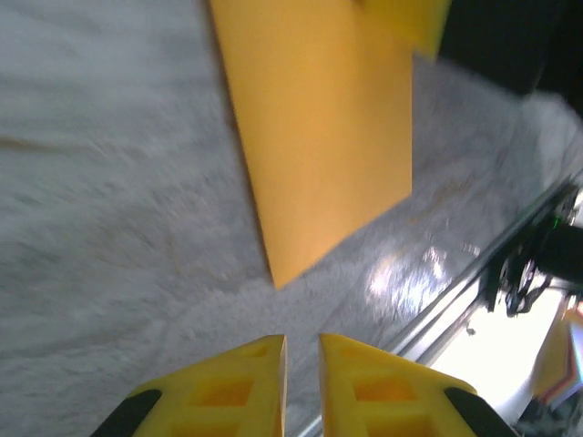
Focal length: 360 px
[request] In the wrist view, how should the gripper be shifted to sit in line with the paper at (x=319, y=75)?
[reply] 6 mm right and 63 mm up
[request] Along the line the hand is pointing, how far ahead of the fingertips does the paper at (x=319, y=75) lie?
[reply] roughly 72 mm
